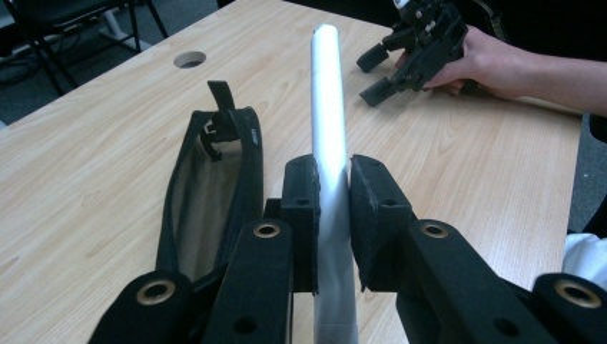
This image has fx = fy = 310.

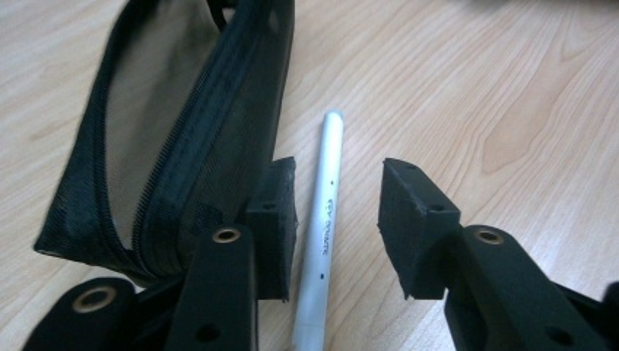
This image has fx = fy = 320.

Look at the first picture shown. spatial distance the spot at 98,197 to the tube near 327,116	30 cm
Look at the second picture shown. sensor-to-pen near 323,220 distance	15 cm
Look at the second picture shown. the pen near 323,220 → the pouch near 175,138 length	8 cm
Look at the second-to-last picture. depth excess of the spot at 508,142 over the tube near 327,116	23 cm
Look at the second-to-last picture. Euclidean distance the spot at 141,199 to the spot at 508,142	41 cm
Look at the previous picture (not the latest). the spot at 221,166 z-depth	34 cm
